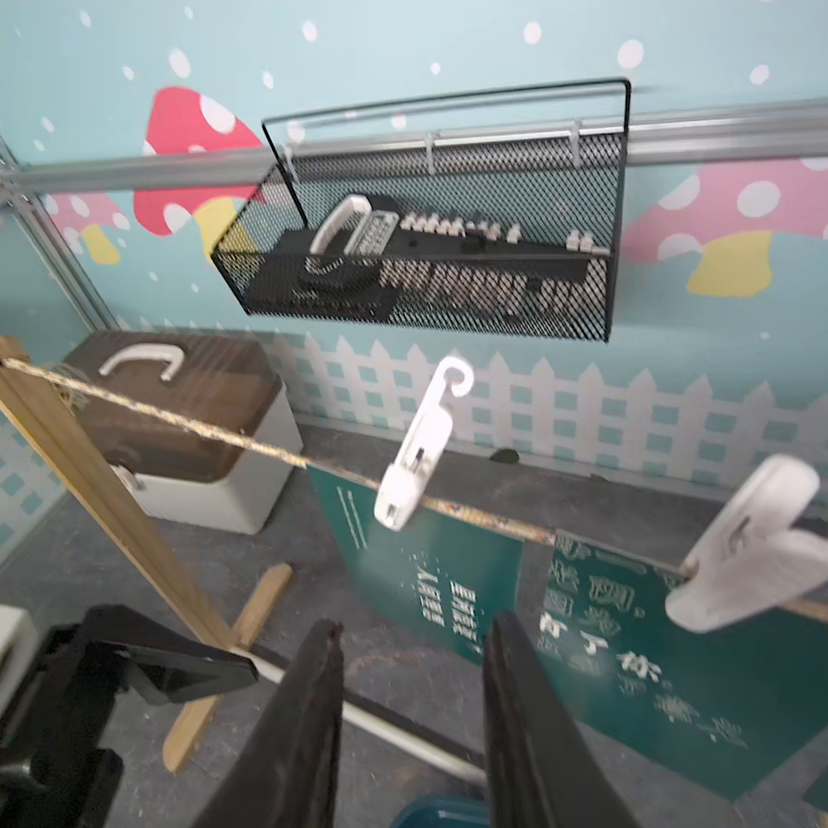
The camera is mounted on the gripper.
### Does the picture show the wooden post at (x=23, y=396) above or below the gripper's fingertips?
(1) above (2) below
1

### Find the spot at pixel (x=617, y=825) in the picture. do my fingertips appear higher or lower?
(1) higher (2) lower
1

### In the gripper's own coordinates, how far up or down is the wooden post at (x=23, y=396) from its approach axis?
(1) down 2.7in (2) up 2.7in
1

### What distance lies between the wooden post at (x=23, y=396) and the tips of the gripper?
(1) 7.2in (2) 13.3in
2

